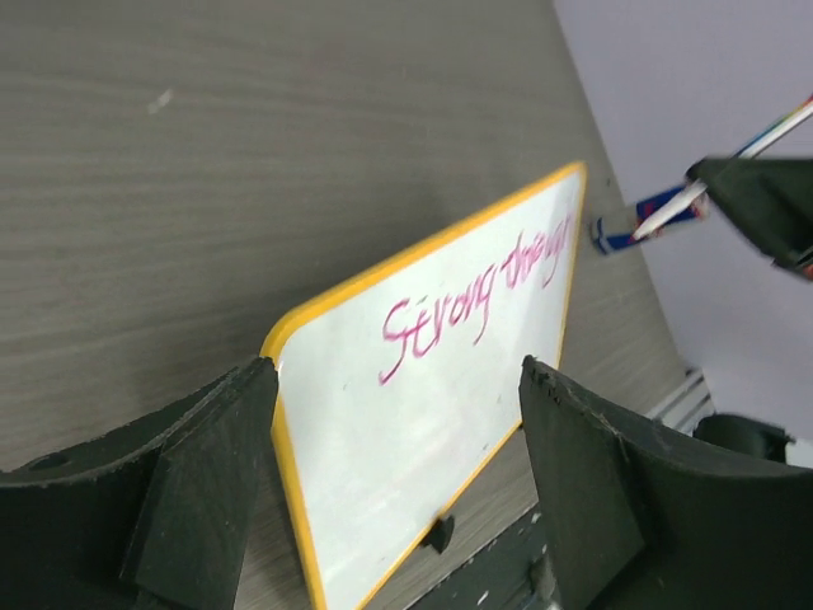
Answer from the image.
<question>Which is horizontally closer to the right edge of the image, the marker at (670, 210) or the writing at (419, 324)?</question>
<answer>the marker</answer>
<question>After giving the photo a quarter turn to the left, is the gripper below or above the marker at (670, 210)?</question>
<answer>below</answer>
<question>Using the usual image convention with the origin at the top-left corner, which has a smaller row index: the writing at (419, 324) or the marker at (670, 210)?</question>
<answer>the marker</answer>
